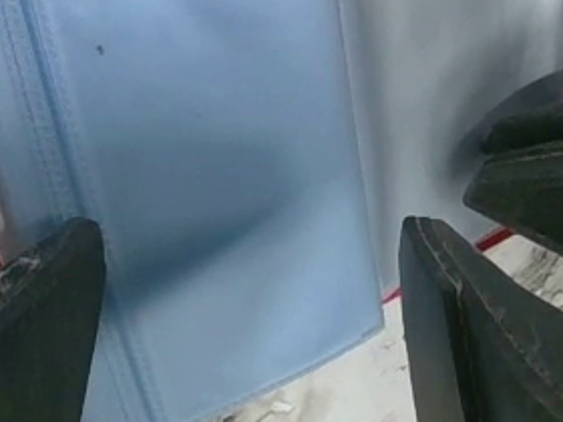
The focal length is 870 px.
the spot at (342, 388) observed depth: 0.219 m
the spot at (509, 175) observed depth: 0.189 m
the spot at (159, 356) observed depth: 0.169 m
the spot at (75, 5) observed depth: 0.137 m
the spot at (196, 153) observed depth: 0.157 m
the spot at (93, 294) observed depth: 0.140 m
